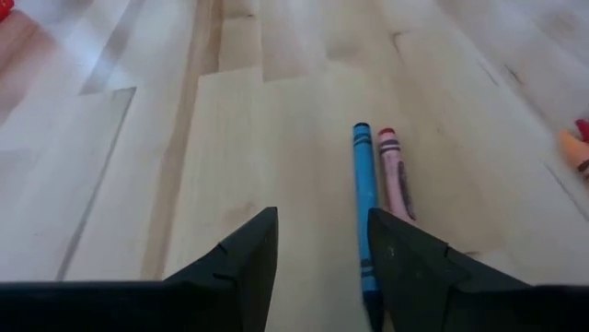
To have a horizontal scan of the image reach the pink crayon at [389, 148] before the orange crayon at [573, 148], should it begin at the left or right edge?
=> Left.
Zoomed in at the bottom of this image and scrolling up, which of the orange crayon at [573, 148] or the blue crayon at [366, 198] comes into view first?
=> The blue crayon.
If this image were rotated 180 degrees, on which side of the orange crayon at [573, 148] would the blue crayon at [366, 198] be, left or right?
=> Right.
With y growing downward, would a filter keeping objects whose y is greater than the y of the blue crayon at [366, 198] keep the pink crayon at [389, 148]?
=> No.
